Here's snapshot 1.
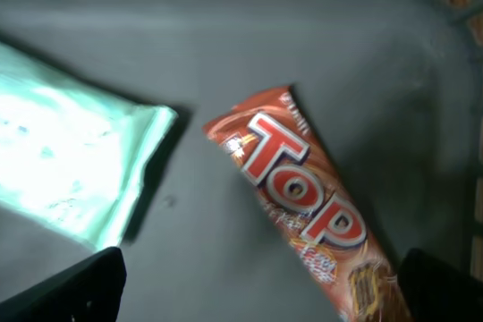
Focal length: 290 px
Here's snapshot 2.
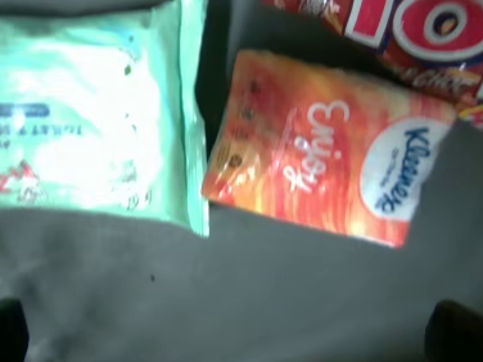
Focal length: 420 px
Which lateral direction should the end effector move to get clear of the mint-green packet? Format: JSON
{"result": "right"}

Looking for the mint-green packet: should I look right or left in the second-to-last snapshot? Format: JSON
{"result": "left"}

